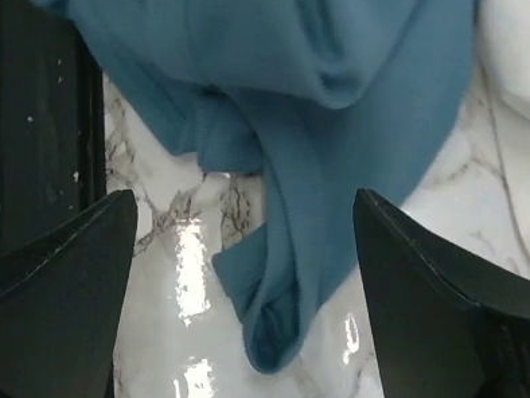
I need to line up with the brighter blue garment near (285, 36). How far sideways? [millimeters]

13 mm to the right

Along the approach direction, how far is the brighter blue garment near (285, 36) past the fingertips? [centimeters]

approx. 5.0 cm

